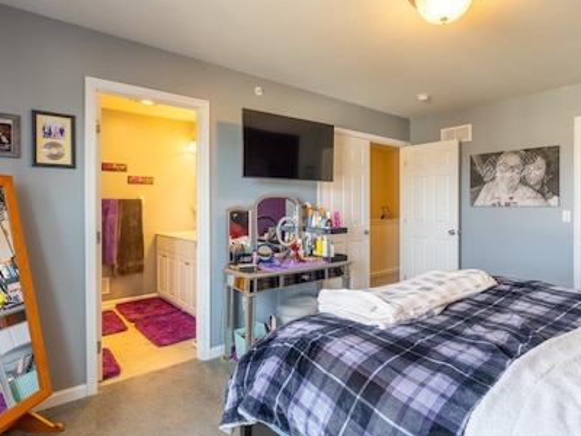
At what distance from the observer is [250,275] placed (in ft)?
8.75

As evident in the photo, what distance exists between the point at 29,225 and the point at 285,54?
6.65ft

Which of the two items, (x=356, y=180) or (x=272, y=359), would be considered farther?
(x=356, y=180)

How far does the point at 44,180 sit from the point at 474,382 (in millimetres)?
2576

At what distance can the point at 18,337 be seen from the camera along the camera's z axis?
2.14 m

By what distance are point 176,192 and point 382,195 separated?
339cm

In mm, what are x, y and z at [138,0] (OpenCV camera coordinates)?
(-839, -1236, 2099)

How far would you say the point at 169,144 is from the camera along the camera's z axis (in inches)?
193

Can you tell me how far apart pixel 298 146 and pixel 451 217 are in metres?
1.95

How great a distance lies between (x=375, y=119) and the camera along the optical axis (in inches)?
160

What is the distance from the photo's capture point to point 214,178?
2991 millimetres

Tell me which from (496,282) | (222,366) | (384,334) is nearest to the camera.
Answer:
(384,334)

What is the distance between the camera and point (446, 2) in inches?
65.9

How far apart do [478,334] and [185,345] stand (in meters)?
2.67

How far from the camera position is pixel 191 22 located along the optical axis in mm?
2305

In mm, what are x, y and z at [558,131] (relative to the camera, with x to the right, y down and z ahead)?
(2594, -833, 3080)

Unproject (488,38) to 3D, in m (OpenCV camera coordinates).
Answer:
(1.38, -1.24, 2.24)

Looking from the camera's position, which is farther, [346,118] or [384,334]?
[346,118]

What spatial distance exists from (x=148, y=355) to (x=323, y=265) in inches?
63.6

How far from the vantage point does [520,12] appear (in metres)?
1.91

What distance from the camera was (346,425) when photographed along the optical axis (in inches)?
41.5

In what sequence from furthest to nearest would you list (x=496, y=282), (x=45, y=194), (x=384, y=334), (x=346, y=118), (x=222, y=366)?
1. (x=346, y=118)
2. (x=222, y=366)
3. (x=45, y=194)
4. (x=496, y=282)
5. (x=384, y=334)

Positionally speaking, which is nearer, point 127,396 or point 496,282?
point 496,282
